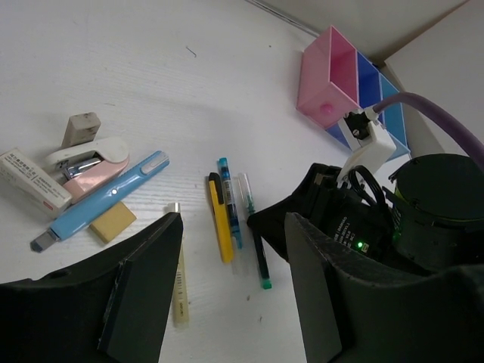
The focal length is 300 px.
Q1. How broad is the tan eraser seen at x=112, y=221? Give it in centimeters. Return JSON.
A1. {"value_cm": 2.2}

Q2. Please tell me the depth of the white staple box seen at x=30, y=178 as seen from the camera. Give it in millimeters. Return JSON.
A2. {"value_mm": 216}

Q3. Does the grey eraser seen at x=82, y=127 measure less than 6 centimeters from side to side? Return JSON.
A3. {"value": true}

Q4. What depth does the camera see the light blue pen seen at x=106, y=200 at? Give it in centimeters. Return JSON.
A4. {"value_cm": 26.1}

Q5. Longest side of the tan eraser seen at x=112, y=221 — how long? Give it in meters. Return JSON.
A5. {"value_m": 0.035}

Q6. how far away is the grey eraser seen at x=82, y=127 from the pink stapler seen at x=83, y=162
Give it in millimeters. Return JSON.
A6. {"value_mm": 36}

